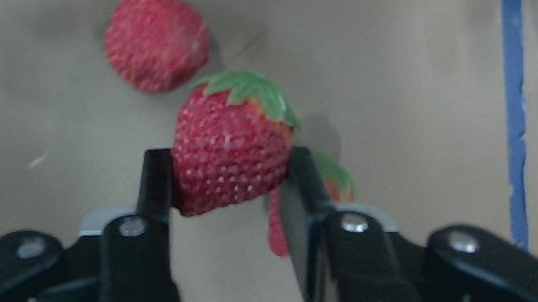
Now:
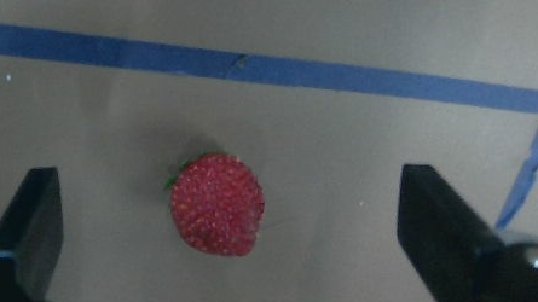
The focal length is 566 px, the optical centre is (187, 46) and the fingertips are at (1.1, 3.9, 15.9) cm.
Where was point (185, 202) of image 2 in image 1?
[116, 50]
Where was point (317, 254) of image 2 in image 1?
[301, 55]
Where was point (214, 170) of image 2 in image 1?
[129, 7]
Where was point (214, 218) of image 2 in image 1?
[143, 49]
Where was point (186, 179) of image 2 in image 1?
[108, 28]
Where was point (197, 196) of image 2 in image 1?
[122, 37]
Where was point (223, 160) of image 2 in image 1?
out of view
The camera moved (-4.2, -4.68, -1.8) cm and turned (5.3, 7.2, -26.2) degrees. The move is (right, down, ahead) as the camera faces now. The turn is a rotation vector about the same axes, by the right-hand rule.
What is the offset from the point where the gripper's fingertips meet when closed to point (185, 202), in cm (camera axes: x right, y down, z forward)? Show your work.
In image 1: (116, 50)
Lens distortion: small
Corrected for the turn = (116, 50) rotated by (-5.3, -7.2, 26.2) degrees = (38, 53)
Parallax in y = 53 − 202 = -149 px
Pixels from centre = 53 − 46 = 7 px
Depth = (focal length × move down − pixels from centre × move ahead) / parallax = (566 × (-4.68) − 7 × (-1.8)) / (-149) = (-2648.88 − (-12.6)) / (-149) = -2636.28 / (-149) = 17.7 cm
Right of the camera = (x − centre x) × depth / focal length = (185 − 187) × 17.7 / 566 = -0.1 cm
Down from the camera = (y − centre y) × depth / focal length = (202 − 46) × 17.7 / 566 = 4.9 cm
Offset = (right, down, depth) − fingertips = (-0.1, 4.9, 17.7) − (1.1, 3.9, 15.9) = (-1.2, 1.0, 1.8) cm
Between the fingers? no
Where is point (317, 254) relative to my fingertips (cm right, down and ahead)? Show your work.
In image 1: (301, 55)
Lens distortion: small
Corrected for the turn = (301, 55) rotated by (-5.3, -7.2, 26.2) degrees = (204, 139)
Parallax in y = 139 − 254 = -115 px
Pixels from centre = 139 − 46 = 93 px
Depth = (focal length × move down − pixels from centre × move ahead) / parallax = (566 × (-4.68) − 93 × (-1.8)) / (-115) = (-2648.88 − (-167.4)) / (-115) = -2481.48 / (-115) = 21.6 cm
Right of the camera = (x − centre x) × depth / focal length = (317 − 187) × 21.6 / 566 = 5.0 cm
Down from the camera = (y − centre y) × depth / focal length = (254 − 46) × 21.6 / 566 = 7.9 cm
Offset = (right, down, depth) − fingertips = (5.0, 7.9, 21.6) − (1.1, 3.9, 15.9) = (3.9, 4.0, 5.7) cm
Between the fingers? no
